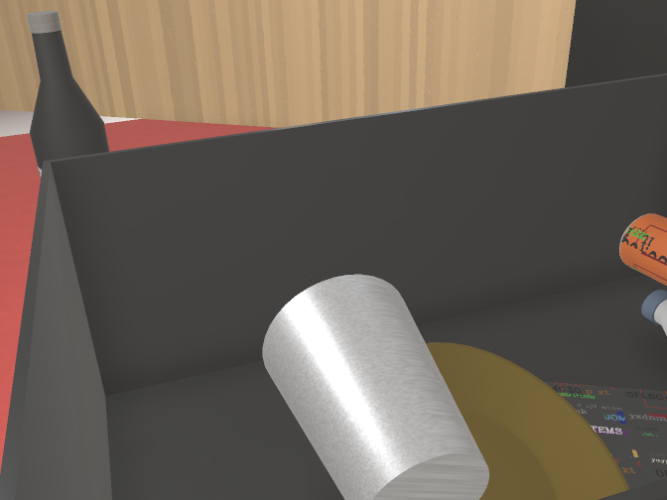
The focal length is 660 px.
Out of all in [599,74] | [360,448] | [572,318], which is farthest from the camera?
[599,74]

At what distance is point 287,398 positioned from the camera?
0.326 metres

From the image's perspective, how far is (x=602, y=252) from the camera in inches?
27.53

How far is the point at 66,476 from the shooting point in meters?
0.286

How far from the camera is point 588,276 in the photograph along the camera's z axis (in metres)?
0.707

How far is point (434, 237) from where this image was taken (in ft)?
2.025

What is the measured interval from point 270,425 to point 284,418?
0.044ft

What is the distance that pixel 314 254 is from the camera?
580mm

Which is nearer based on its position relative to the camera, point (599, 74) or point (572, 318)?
point (572, 318)

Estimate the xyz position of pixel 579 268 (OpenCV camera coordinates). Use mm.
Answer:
(254, 19, 697)

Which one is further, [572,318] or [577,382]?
[572,318]

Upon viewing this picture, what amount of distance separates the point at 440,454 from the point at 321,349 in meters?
0.074

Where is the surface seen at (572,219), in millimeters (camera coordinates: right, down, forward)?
(236, -30, 666)

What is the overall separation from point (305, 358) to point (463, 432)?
79mm

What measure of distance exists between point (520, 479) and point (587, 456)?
0.049 m

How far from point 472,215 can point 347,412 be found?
1.223 feet

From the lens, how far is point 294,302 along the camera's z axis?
1.087 ft

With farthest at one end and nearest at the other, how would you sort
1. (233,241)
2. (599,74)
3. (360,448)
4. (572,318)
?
(599,74) > (572,318) > (233,241) > (360,448)

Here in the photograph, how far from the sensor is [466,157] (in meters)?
0.592

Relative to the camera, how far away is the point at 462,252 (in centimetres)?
63.6

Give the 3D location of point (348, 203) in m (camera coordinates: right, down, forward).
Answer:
(0.013, -0.040, 0.571)

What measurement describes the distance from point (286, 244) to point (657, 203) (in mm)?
398
